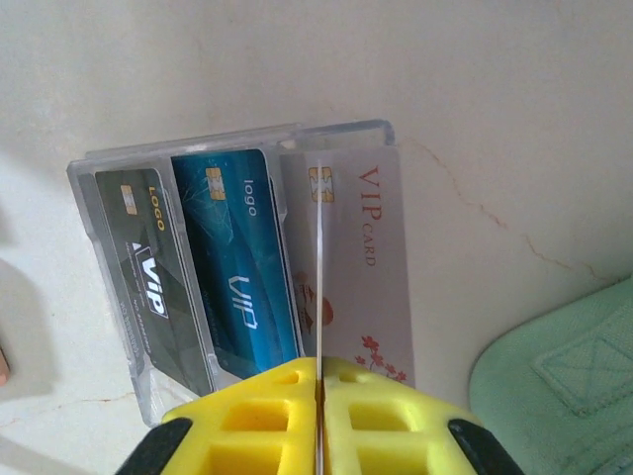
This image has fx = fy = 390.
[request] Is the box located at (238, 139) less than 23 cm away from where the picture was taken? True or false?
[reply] true
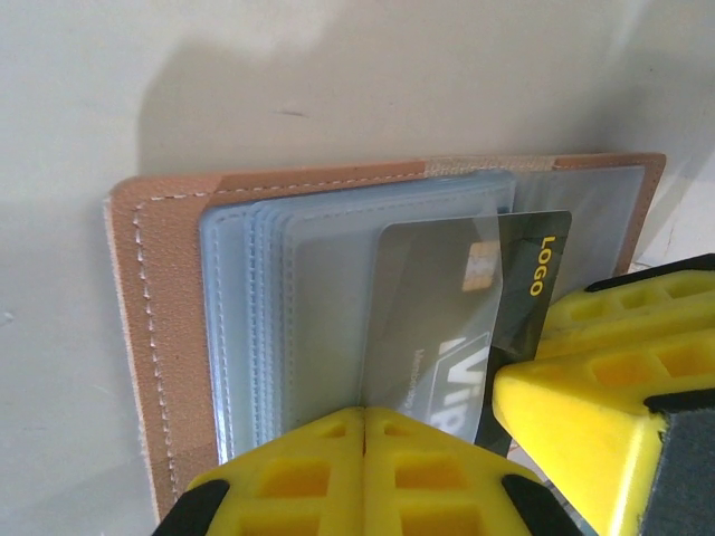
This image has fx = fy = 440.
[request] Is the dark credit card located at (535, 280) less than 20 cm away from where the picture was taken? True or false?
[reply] true
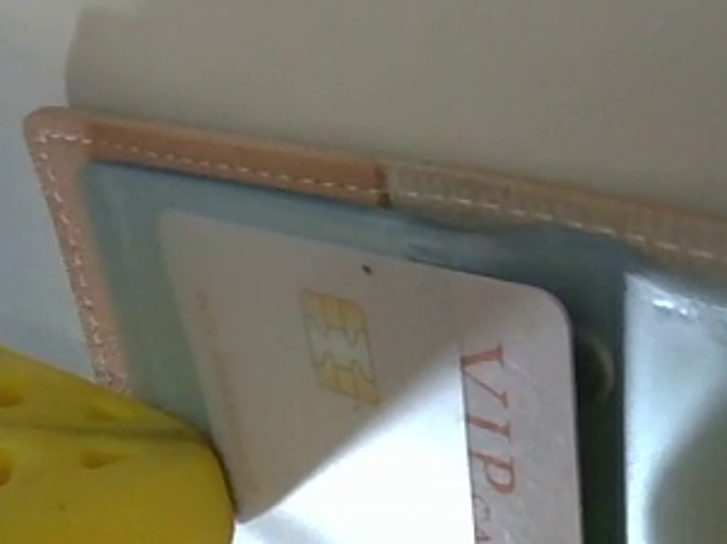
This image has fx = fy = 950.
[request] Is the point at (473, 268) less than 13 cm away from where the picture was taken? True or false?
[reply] true
